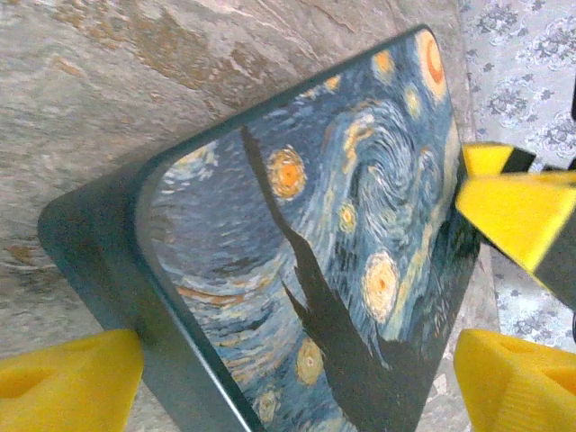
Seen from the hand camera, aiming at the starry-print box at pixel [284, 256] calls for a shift up.
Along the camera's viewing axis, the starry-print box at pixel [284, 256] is 0.083 m out.
